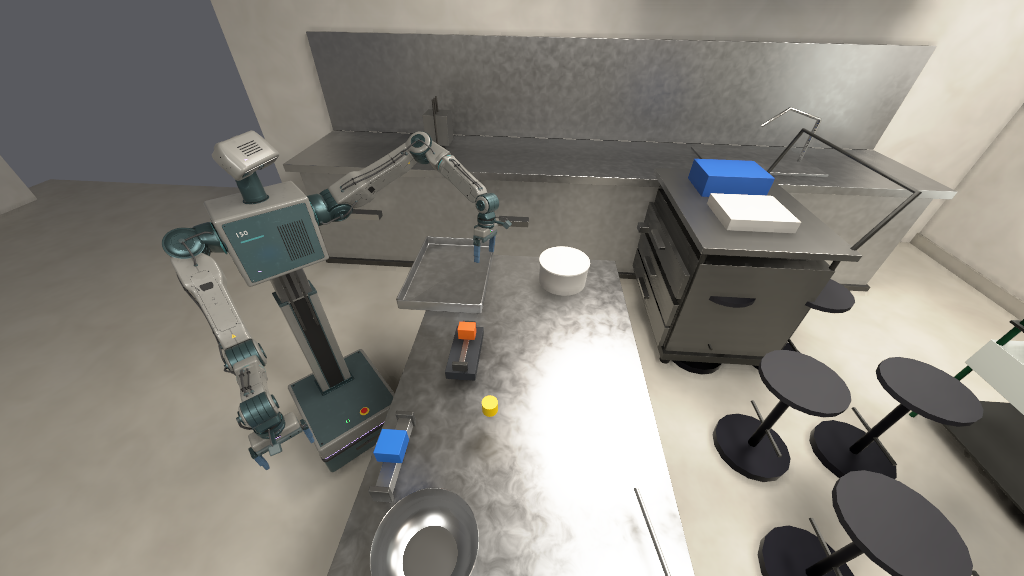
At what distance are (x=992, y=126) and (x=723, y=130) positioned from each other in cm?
222.5

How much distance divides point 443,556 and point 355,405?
1.173 meters

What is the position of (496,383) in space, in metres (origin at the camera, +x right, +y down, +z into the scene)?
(-0.063, 0.386, 1.502)

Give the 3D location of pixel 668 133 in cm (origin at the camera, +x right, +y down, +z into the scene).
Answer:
(141.3, -139.5, 335.7)

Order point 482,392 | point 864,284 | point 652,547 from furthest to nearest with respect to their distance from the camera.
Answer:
point 864,284 > point 482,392 > point 652,547

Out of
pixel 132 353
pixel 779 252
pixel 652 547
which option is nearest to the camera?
pixel 652 547

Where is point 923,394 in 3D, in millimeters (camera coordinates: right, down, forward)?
(1846, 478, 1668)

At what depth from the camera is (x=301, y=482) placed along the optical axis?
6.370 feet

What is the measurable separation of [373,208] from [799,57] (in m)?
3.623

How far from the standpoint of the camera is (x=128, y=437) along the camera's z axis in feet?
6.956

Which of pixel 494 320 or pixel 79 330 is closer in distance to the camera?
pixel 494 320

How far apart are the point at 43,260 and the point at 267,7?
3133 mm

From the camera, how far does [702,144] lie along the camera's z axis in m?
3.372

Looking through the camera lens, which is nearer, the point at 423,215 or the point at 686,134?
the point at 423,215

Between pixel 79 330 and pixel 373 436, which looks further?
pixel 79 330

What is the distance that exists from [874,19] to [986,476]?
3.136m

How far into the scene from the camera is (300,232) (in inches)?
53.39

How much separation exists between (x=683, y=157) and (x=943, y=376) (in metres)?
2.112

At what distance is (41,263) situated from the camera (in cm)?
340.6

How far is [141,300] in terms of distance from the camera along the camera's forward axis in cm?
303.0

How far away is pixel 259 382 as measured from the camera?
39.38 inches

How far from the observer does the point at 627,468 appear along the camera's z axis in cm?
124.3

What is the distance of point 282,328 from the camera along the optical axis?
2806 millimetres
